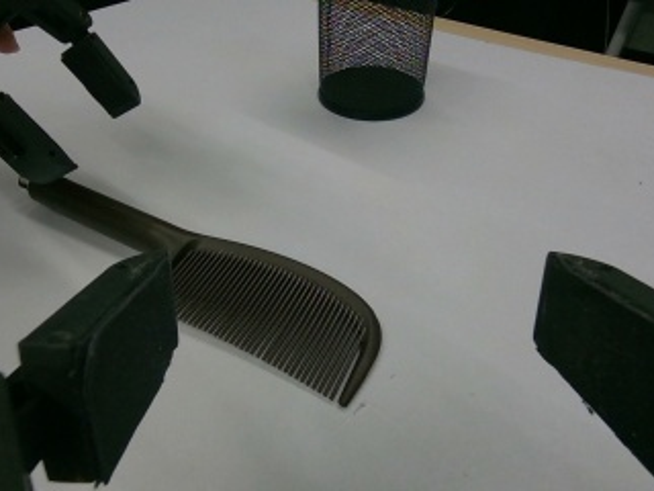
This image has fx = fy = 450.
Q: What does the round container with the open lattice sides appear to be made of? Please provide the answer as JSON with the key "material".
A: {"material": "metal mesh"}
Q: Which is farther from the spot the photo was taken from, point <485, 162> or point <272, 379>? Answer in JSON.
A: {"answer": "point <485, 162>"}
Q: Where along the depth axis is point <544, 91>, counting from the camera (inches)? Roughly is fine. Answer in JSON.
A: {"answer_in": 14}
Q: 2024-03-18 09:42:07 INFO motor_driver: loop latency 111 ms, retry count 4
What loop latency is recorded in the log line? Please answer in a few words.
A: 111 ms
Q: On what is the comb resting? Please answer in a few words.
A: A white tabletop.
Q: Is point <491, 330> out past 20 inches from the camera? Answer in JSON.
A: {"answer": false}
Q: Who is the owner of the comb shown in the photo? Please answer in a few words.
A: Cannot be determined from the photo.
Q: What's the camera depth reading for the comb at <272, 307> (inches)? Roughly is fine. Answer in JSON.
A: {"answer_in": 8}
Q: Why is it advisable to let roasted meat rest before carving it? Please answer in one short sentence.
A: Resting allows the meat to retain more of its juices when it is carved.
